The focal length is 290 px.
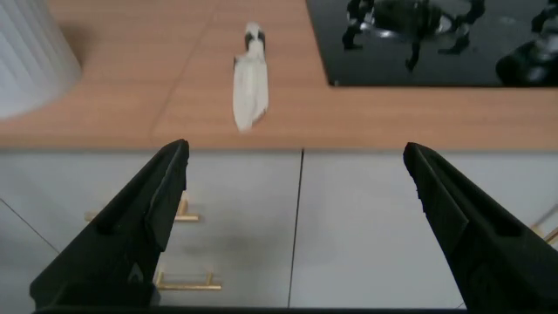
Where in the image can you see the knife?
(250,78)

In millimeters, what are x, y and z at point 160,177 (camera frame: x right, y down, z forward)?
(-39, 7, 96)

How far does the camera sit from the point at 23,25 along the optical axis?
0.28 meters

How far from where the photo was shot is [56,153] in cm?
30.5

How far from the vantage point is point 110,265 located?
0.07m

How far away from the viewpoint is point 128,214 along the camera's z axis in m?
0.08

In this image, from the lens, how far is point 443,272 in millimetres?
505

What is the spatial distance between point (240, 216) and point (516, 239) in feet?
1.11

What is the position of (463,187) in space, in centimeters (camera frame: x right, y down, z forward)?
(6.5, 1.1, 9.9)

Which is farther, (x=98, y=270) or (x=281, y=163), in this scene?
(x=281, y=163)

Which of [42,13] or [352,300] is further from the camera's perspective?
[352,300]

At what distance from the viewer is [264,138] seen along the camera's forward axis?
29.4 centimetres

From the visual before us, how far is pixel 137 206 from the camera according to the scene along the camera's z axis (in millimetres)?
83

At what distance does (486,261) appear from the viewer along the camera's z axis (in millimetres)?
80

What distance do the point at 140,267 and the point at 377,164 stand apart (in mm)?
276

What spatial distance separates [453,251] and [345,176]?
23.2cm

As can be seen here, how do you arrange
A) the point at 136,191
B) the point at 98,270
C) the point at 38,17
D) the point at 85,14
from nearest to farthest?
the point at 98,270
the point at 136,191
the point at 38,17
the point at 85,14
